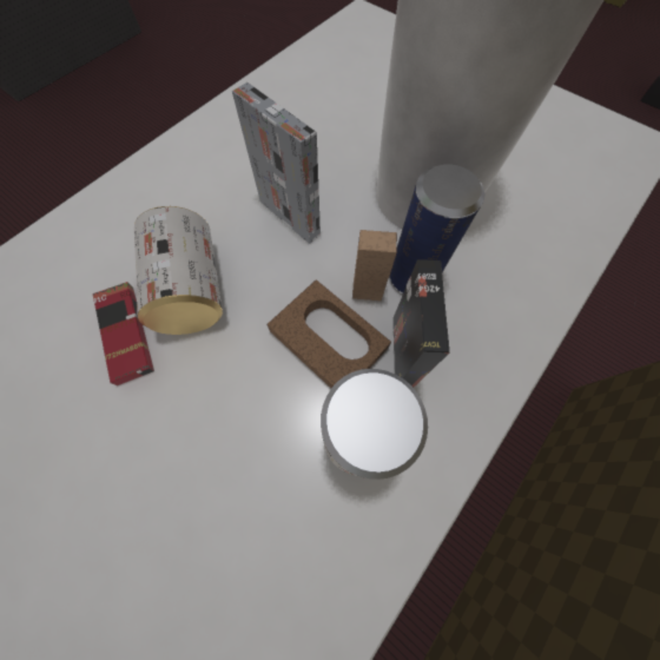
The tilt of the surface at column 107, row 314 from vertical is 90 degrees.
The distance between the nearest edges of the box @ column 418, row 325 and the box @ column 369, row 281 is 2.3 centimetres.
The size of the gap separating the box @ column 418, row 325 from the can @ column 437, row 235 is 2.5 centimetres.
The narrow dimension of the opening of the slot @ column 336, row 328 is 3.6 centimetres.
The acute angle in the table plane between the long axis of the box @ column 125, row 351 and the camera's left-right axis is 66 degrees.
